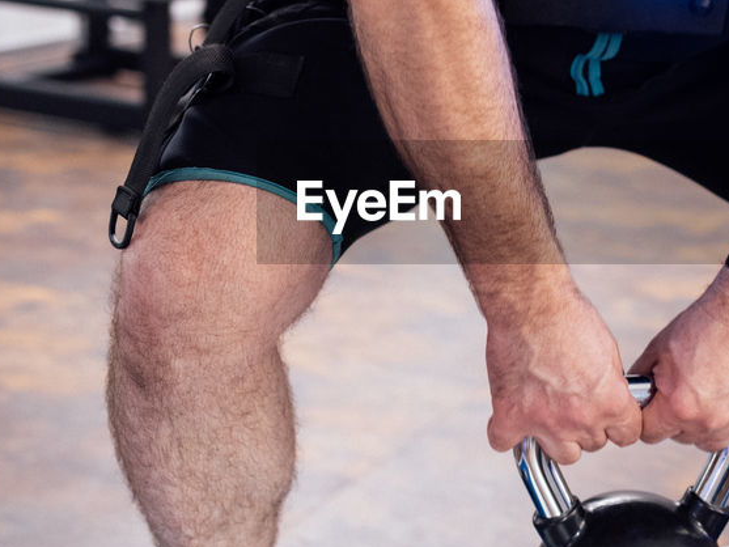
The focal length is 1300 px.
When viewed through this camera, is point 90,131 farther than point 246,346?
Yes

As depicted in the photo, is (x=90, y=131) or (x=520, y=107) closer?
(x=520, y=107)

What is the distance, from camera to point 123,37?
210 inches

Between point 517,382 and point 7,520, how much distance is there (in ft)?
3.10

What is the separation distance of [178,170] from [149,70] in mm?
2614

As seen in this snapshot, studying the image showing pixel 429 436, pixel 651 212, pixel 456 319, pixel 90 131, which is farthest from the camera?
pixel 90 131

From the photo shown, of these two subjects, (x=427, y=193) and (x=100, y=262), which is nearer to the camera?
(x=427, y=193)

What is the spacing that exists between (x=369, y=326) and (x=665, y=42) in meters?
1.29

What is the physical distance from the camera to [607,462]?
184 cm

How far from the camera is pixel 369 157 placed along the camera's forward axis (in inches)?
43.9

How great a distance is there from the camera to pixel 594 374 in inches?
36.6

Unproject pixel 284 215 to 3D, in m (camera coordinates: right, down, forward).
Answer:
(-0.06, -0.05, 1.07)

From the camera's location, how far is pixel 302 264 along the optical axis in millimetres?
1081

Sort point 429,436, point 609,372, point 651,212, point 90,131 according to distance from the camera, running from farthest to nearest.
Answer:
point 90,131
point 651,212
point 429,436
point 609,372

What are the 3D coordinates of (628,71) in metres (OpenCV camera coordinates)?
(0.24, -0.18, 1.17)

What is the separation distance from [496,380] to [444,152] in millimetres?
178

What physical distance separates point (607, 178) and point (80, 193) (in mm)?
1366

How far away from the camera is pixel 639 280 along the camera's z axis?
2.64 metres

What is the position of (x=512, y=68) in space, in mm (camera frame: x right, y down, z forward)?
(118, -164, 1032)

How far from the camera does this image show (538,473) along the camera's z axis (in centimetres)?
100

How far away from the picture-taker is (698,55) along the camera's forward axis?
1.17m

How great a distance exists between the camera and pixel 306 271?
1086 millimetres

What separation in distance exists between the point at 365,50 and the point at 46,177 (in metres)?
2.46
